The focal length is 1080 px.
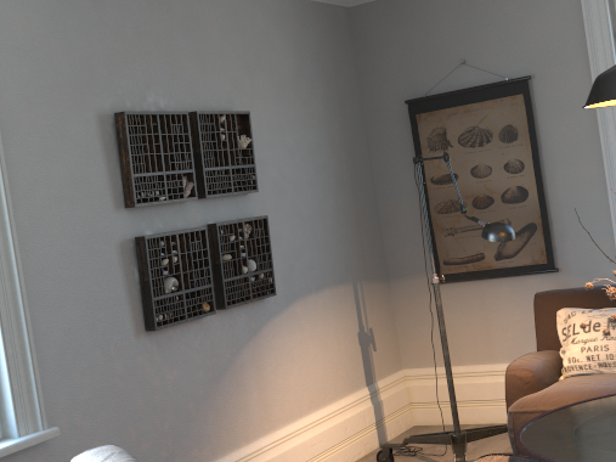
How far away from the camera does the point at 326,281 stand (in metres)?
6.11

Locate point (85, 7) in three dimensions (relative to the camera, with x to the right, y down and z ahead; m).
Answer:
(-0.95, -0.95, 4.60)

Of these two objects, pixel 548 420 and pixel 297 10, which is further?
pixel 297 10

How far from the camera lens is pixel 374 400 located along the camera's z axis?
6.39 m

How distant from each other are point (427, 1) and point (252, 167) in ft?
5.86

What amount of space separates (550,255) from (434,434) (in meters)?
1.33

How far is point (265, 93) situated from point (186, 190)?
102 cm

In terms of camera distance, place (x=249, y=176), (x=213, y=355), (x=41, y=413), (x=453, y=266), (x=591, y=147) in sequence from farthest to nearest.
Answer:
(x=453, y=266)
(x=591, y=147)
(x=249, y=176)
(x=213, y=355)
(x=41, y=413)

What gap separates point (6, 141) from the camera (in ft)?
13.5

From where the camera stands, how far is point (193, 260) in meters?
4.92

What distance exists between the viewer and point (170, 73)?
5.07 m

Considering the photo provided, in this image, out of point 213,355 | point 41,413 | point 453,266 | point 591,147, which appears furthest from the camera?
point 453,266

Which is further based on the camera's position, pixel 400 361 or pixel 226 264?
pixel 400 361

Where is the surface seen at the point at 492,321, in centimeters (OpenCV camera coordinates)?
(111, 54, 649)

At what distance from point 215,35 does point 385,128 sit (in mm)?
1632

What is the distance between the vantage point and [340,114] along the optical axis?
6503mm

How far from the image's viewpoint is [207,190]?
5.10m

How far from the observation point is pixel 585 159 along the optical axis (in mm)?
6127

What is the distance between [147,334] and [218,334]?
1.74 ft

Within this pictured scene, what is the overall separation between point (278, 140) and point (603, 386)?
2.12 m

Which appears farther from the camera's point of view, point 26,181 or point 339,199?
point 339,199

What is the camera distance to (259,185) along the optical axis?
5618 mm

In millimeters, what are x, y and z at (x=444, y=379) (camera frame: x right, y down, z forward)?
(839, 919, 6655)
